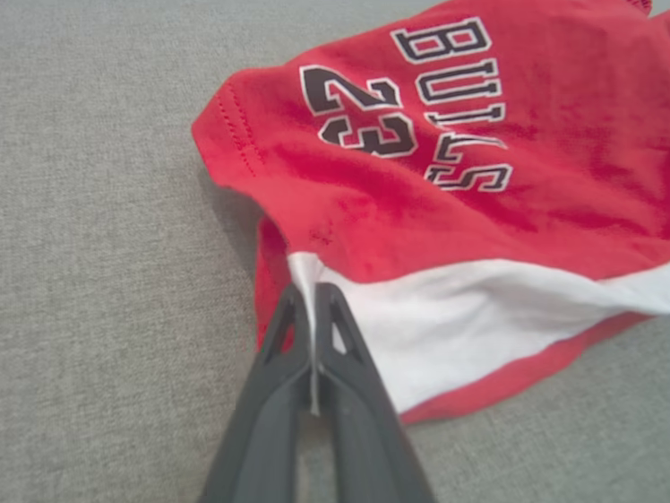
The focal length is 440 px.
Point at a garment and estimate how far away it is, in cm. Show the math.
Pixel: (483, 156)
Opposite edges: (423, 11), (566, 364)
Apparent size = sqrt((566 - 423)^2 + (364 - 11)^2) = 381 px
Actual size ≈ 12.2 cm
Distance from the camera = focal length * actual size / apparent size = 440 * 12.2 / 381 = 14.1 cm
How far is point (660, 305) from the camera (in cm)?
13.1
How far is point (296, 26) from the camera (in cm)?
27.1
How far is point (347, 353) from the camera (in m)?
0.084
